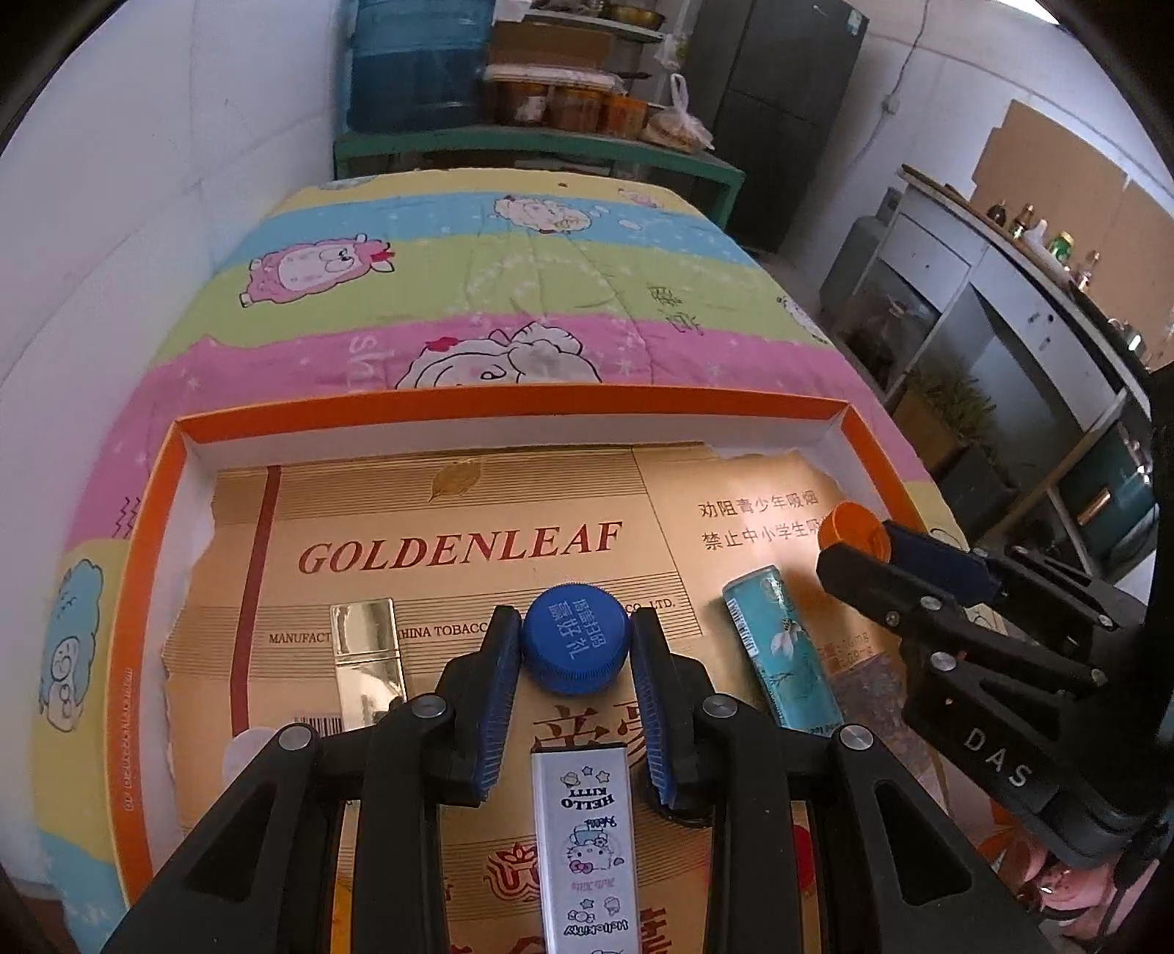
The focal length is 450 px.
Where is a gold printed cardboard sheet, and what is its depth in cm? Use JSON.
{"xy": [469, 543], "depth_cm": 15.0}
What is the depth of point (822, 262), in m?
1.685
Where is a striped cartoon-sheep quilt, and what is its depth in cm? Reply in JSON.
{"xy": [513, 279], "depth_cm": 26.3}
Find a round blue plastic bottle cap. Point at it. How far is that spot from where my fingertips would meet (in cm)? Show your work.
Where the fingertips would meet: at (577, 622), depth ~ 13.1 cm
Round blue plastic bottle cap: at (577, 637), depth ~ 11.9 cm
Forward = object depth - fingertip depth = 11.9 - 13.1 = -1.2 cm
Right of the fingertips ~ 0.0 cm
Down from the fingertips ~ 0.1 cm
Distance = sqrt(forward**2 + right**2 + down**2) = sqrt((-1.2)**2 + 0.0**2 + 0.1**2) = 1.2 cm
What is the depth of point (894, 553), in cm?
14.6
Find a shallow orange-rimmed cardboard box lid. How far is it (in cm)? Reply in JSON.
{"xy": [513, 402], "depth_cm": 15.8}
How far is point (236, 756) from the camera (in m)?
0.082
